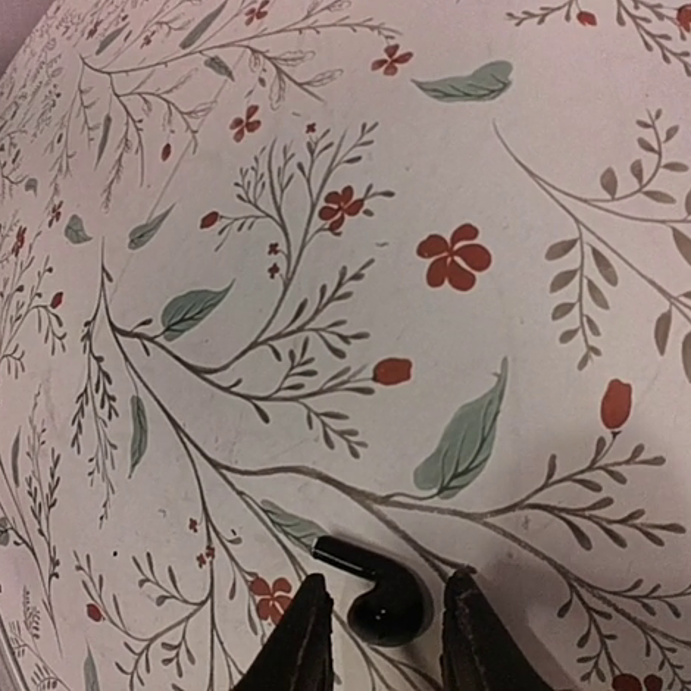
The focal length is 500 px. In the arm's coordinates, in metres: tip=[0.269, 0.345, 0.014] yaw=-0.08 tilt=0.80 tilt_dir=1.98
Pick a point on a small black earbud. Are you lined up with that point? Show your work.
Small black earbud: at (388, 616)
Spot straight below the gripper: (395, 587)
Offset right in the picture ≈ -0.001 m
Offset up in the picture ≈ -0.006 m
Picture right, in the arm's axes = (cos(yaw), sin(yaw)) = (cos(-0.08), sin(-0.08)) = (0.997, -0.080)
Picture up, in the arm's axes = (-sin(yaw), cos(yaw)) = (0.080, 0.997)
Move = offset right * picture right + offset up * picture up = -0.001 * (0.997, -0.080) + (-0.006) * (0.080, 0.997) = (-0.001, -0.006) m
Target = tip + move = (0.269, 0.345) + (-0.001, -0.006) = (0.268, 0.339) m
Distance to move = sqrt((-0.001)^2 + (-0.006)^2) = 0.006 m
Lined up (within 0.02 m)? 0.006 < 0.02, so yes
